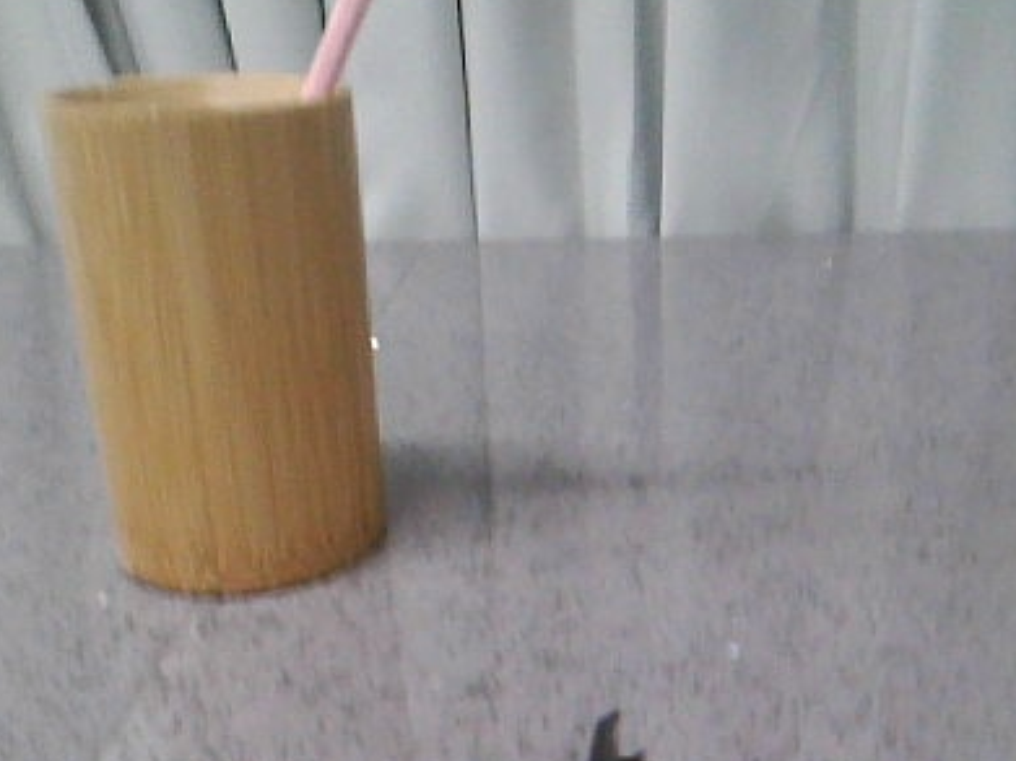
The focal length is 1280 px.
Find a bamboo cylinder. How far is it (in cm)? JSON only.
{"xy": [209, 198], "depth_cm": 32.0}
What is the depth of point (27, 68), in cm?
72.5
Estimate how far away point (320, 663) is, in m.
0.329
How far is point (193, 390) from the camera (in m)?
0.339
